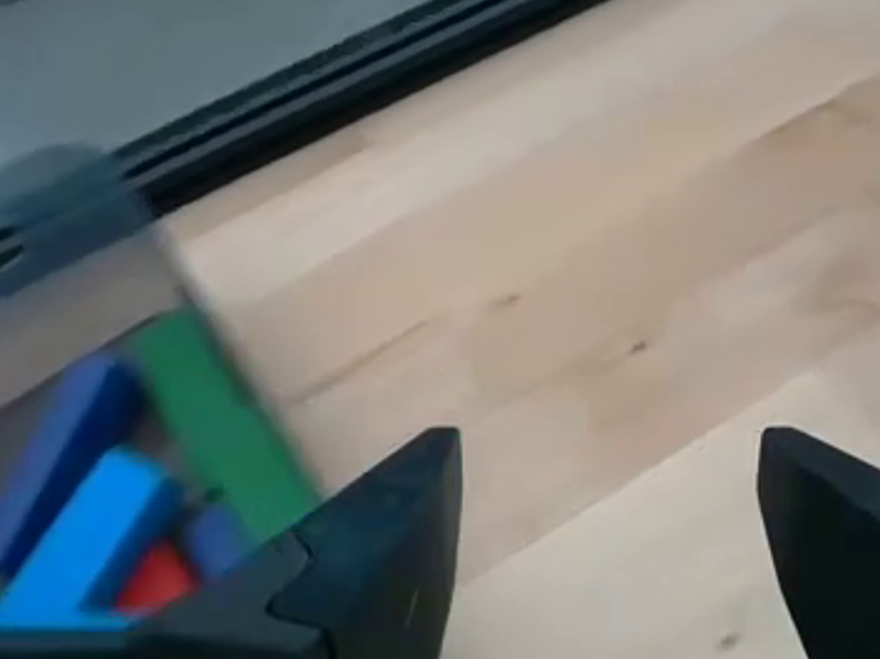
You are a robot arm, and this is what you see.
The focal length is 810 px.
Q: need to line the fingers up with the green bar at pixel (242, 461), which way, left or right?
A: left
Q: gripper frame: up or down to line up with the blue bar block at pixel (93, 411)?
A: Down.
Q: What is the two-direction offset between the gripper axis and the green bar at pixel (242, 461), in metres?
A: 0.10 metres left, then 0.07 metres down.
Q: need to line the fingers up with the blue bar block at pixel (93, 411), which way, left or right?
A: left
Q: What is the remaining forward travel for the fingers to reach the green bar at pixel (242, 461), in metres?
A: 0.13 metres forward.
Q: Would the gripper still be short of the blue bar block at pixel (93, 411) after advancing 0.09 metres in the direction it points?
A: Yes
